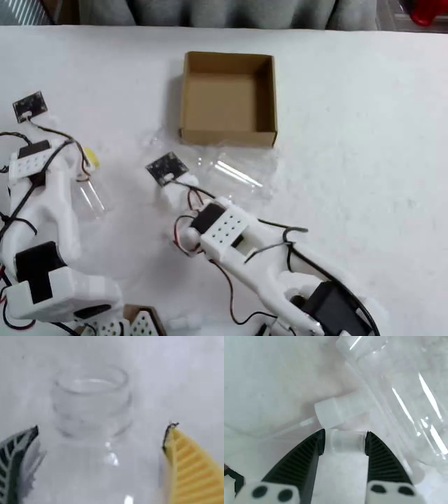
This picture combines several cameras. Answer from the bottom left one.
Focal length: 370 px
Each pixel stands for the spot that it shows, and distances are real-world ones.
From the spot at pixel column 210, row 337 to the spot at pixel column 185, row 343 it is 0.010m.
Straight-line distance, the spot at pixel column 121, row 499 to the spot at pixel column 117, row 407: 0.036m.
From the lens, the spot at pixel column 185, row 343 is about 0.150m away.
